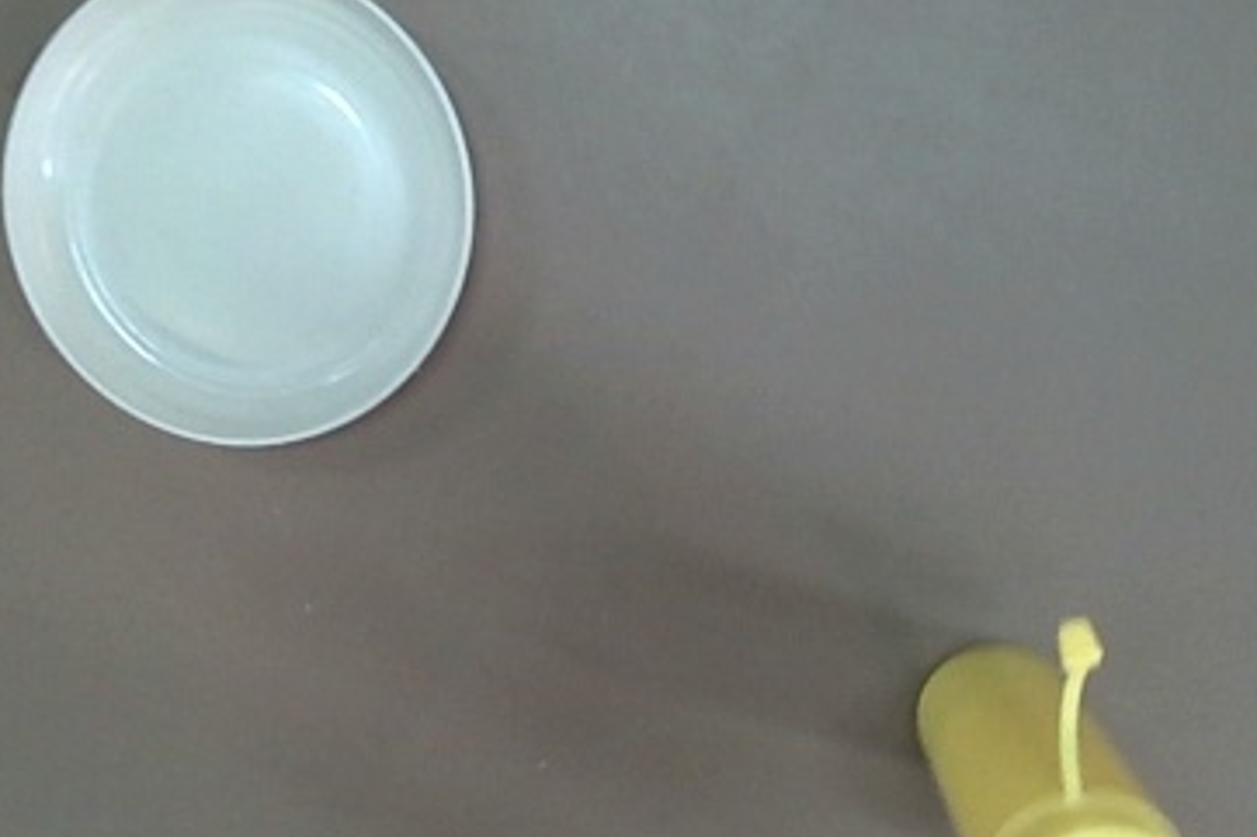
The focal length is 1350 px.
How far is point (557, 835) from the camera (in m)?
0.618
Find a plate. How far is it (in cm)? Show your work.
Position in the image: (241, 185)
Endpoints: (5, 197), (470, 197)
Size in pixels = 470 - 5 = 465 px
Real size: about 19.8 cm
Depth = focal length * real size / size in pixels = 1350 * 19.8 / 465 = 57.5 cm
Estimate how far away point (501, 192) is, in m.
0.556
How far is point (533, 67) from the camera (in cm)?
54.2
